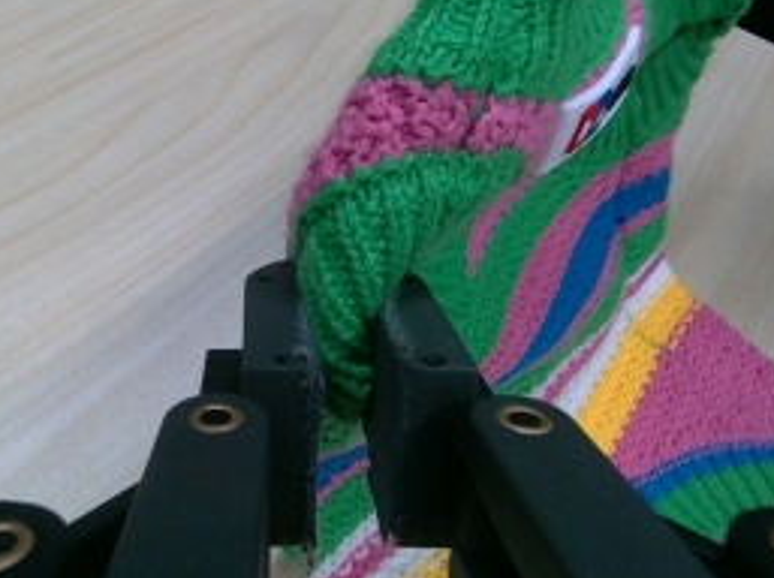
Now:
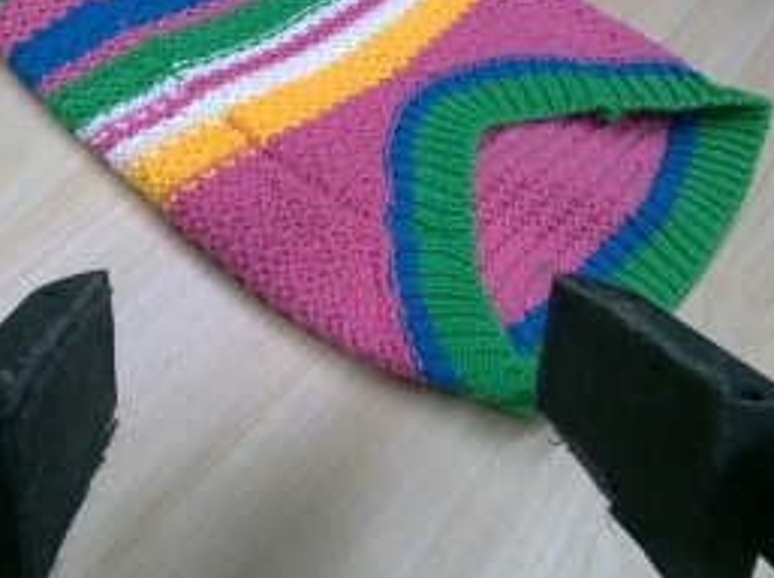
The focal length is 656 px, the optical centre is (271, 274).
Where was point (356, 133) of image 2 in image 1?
hidden
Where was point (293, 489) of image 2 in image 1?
out of view
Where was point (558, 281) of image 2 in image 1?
on the gripper
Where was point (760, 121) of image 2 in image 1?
out of view
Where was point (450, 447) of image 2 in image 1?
out of view
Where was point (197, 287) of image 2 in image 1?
out of view
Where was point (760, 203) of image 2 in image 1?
out of view
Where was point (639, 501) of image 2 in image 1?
on the gripper
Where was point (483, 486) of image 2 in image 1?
out of view
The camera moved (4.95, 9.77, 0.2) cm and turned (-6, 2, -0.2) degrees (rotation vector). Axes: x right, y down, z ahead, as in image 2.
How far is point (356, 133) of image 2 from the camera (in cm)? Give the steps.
In image 1: hidden, so can't triangulate
Depth ≈ 17.5 cm
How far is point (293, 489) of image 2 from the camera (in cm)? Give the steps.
In image 1: out of view, so can't triangulate
Depth ≈ 13.3 cm
